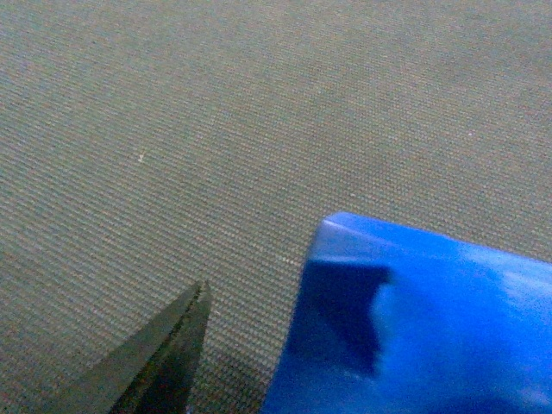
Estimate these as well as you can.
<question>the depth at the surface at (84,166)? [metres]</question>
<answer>0.148 metres</answer>
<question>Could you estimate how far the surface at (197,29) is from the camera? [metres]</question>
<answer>0.207 metres</answer>
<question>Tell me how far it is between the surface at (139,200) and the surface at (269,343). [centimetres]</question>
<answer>7.7 centimetres</answer>
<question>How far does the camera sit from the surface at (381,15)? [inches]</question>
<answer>8.7 inches</answer>
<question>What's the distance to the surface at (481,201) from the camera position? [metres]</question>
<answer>0.140 metres</answer>
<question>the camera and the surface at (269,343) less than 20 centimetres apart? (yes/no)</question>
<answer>yes</answer>
